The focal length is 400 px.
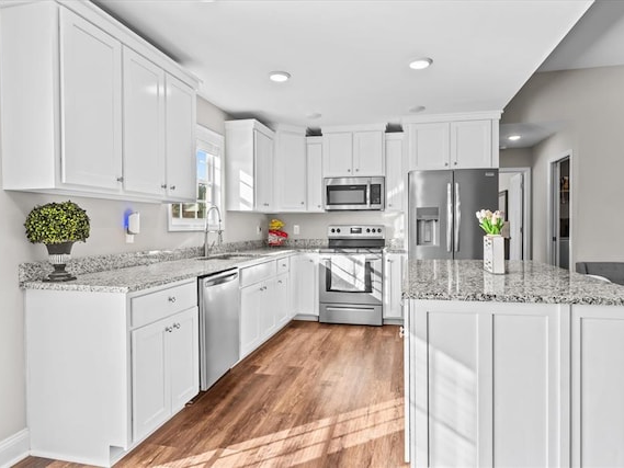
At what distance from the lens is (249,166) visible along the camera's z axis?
4369mm

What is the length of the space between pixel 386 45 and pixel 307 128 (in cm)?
245

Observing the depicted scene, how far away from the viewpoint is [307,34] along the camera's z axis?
2.60 metres

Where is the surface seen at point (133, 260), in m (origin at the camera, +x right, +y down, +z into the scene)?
(-1.27, 0.19, 2.85)

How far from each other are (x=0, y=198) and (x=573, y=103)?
552cm

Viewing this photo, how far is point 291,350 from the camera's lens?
3752 mm

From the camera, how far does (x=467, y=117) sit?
4.41 metres

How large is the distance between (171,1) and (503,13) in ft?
6.31

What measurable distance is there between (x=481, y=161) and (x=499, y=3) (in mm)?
2354

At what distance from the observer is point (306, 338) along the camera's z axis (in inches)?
164

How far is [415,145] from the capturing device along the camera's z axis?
15.0 ft

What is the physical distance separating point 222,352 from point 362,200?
2.71 m

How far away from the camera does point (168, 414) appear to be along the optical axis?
2.28 meters

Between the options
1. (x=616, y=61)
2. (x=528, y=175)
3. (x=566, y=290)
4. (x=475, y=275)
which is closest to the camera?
(x=566, y=290)

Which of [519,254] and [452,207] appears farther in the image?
[519,254]

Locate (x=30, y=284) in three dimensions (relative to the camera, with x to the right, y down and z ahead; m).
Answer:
(-1.42, 0.26, 2.04)

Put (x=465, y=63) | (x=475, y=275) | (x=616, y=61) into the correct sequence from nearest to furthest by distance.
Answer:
(x=475, y=275)
(x=465, y=63)
(x=616, y=61)

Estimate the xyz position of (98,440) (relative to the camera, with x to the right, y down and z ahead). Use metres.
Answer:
(-1.05, 1.01, 1.97)

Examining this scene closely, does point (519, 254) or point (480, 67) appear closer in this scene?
point (480, 67)

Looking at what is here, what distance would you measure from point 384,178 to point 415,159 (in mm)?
460

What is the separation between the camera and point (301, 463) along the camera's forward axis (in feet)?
6.45

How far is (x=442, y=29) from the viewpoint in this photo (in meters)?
2.53

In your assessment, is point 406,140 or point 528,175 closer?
point 406,140
